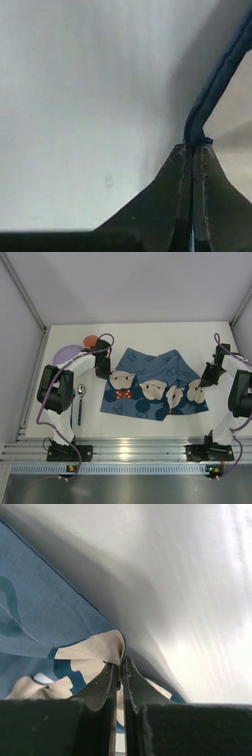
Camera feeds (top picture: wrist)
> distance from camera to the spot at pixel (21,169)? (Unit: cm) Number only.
16.3
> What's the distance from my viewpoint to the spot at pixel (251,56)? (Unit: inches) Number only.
5.4
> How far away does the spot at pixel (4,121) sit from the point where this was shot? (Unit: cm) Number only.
15.2
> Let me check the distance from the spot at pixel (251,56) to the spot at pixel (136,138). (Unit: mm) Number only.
48
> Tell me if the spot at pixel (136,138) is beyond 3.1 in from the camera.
yes
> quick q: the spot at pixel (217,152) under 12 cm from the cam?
no
